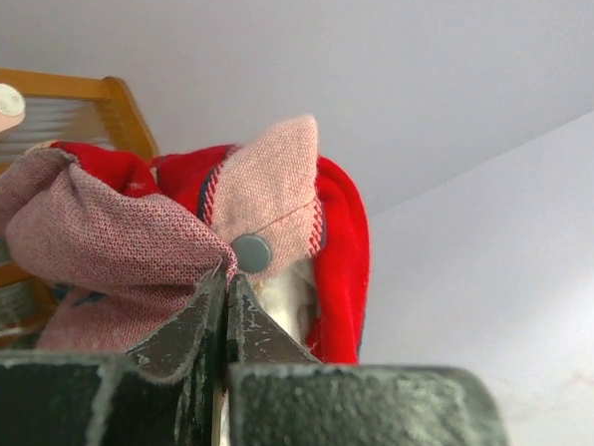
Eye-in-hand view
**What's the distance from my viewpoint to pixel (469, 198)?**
0.929m

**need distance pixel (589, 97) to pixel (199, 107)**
0.688m

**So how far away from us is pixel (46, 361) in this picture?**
0.032m

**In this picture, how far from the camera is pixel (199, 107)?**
0.550m

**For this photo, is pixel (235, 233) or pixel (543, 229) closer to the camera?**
pixel (235, 233)

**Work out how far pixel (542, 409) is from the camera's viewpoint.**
0.798m

